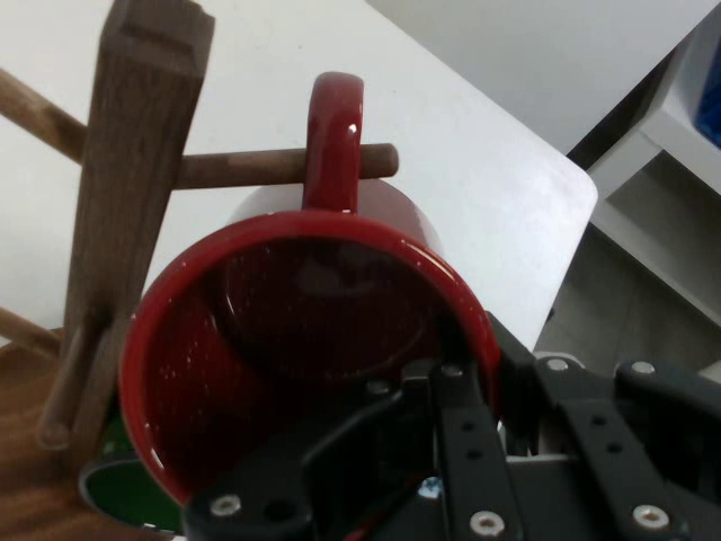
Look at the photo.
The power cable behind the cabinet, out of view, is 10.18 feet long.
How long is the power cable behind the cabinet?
10.18 feet

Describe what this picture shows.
A black gripper is at a red mug whose handle is around a peg of a wooden mug rack, with a white table behind and part of something green at the lower left.

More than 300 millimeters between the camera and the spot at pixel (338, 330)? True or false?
False

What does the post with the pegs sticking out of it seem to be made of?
brown wood

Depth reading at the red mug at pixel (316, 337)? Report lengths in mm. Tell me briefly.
Roughly 236 millimeters from the viewpoint.

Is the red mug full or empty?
empty

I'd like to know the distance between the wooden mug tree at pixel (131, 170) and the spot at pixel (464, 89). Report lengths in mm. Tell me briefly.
Roughly 561 millimeters.

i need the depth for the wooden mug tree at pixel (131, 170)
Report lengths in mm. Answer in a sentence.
Its depth is about 191 millimeters.

